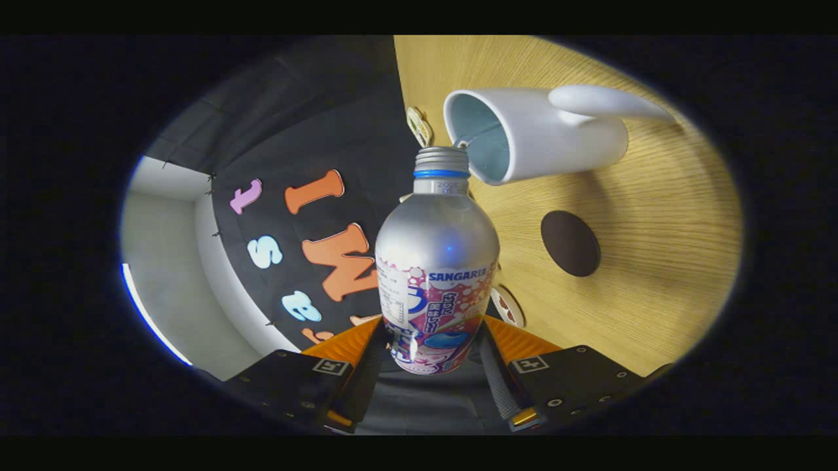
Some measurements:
distance camera the bottle at (437,244)
3.5 inches
If I drew a straight line from the white cup at (537,131) to the dark round coaster at (568,237), how long would it be?
7.1 inches
width of the bottle at (437,244)?
2.3 inches
